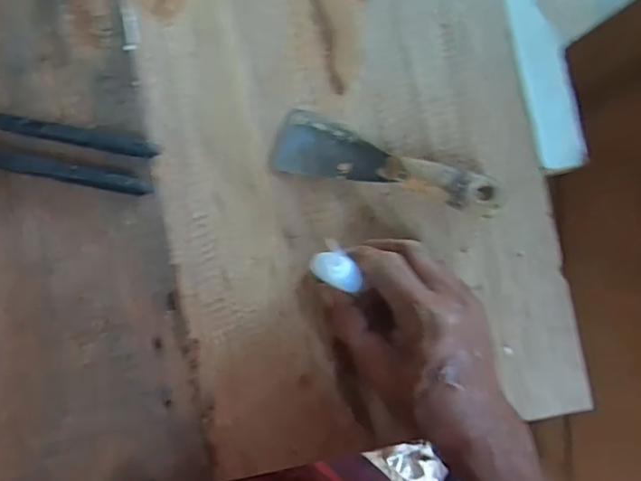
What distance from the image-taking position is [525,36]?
1.380ft

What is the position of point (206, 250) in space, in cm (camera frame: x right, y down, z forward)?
(-8.1, 0.7, 38.8)

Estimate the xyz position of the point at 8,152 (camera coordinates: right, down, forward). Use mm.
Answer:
(-215, -61, 370)

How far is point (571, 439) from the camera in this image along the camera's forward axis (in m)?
1.092

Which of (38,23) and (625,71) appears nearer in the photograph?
(38,23)

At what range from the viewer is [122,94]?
390 mm

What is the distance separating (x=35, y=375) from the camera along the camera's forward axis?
0.373m

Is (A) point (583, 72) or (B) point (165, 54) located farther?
(A) point (583, 72)

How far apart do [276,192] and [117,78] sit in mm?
142

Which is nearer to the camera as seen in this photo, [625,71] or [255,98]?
[255,98]

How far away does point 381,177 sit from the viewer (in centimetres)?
39.5

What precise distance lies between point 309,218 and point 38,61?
0.227m

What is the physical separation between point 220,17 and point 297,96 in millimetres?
82

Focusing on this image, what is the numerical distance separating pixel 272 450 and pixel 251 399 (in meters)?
0.039

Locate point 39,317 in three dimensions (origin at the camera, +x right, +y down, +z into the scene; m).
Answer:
(-0.196, 0.054, 0.375)

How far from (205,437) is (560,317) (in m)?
0.269

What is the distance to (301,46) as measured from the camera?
1.337ft

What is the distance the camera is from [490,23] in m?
0.420

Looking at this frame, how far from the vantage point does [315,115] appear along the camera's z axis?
40.3cm

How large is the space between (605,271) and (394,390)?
2.698 ft

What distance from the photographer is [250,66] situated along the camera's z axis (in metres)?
0.403
